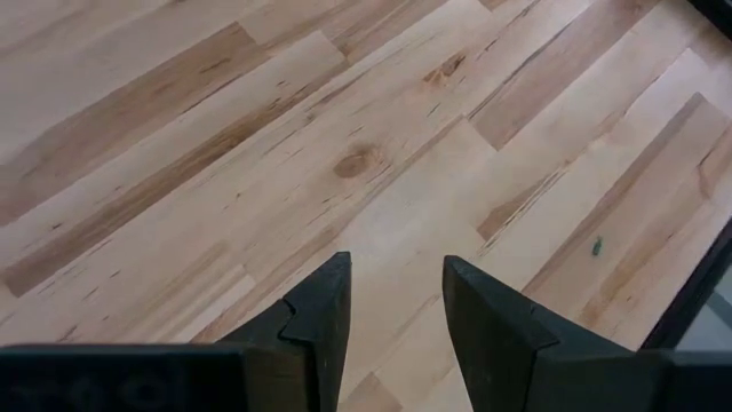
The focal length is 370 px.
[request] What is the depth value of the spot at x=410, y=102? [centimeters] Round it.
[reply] 31 centimeters.
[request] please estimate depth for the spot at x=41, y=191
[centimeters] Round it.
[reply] 24 centimeters.
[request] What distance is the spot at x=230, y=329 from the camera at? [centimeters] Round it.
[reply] 24 centimeters.
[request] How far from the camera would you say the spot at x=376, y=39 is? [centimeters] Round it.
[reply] 32 centimeters.
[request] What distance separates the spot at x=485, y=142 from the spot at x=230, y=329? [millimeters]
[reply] 239 millimeters.
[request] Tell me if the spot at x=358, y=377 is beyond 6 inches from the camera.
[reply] Yes.
